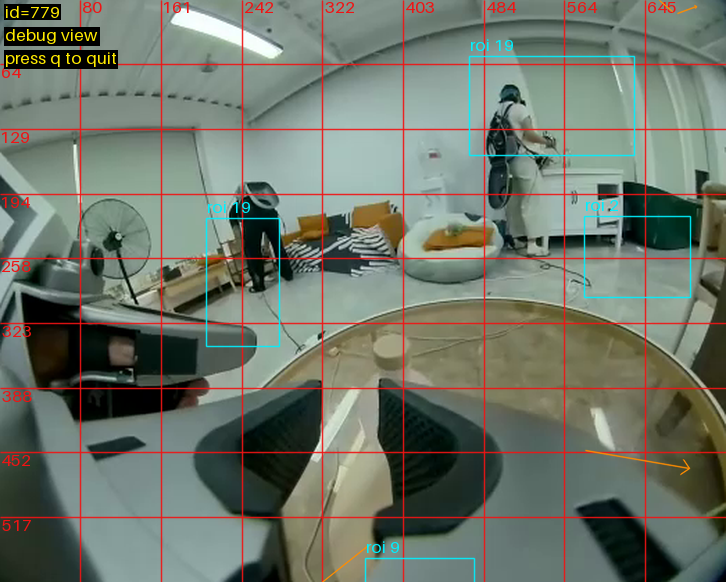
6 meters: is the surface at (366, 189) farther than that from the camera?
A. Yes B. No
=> B. No
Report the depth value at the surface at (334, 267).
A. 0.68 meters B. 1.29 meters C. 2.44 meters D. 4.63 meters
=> C. 2.44 meters
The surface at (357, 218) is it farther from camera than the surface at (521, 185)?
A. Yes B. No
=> A. Yes
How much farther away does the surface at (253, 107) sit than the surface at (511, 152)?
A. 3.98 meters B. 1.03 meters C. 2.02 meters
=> B. 1.03 meters
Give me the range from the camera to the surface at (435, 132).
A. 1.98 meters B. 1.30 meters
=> A. 1.98 meters
